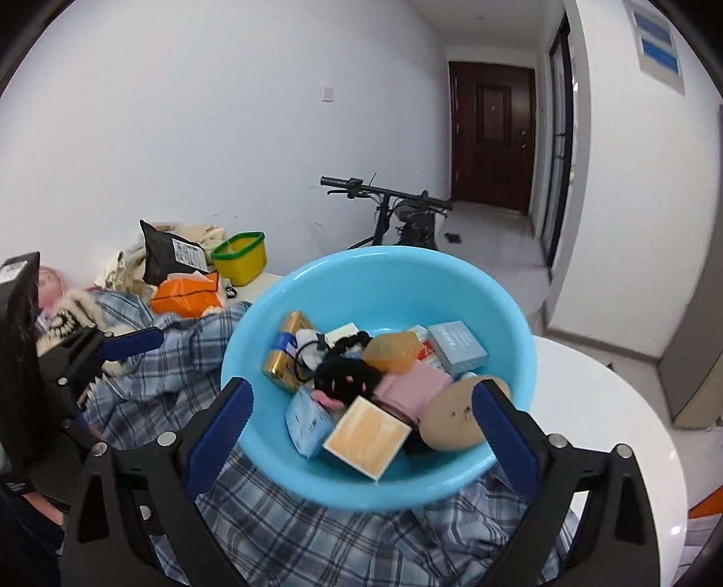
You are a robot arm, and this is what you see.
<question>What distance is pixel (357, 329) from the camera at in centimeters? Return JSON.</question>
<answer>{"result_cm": 38.2}</answer>
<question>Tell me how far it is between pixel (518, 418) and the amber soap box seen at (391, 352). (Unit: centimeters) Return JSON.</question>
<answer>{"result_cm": 19.2}</answer>
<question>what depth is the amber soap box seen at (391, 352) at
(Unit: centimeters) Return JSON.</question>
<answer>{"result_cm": 26.9}</answer>
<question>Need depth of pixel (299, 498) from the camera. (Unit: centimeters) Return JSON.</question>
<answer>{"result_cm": 23.6}</answer>
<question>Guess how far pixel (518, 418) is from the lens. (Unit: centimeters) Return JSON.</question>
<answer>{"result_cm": 7.8}</answer>
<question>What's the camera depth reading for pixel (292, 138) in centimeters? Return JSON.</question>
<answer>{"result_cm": 100.3}</answer>
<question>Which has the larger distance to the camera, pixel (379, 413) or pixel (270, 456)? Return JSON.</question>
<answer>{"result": "pixel (379, 413)"}</answer>
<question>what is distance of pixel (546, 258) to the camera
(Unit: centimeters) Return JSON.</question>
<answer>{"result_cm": 216.1}</answer>
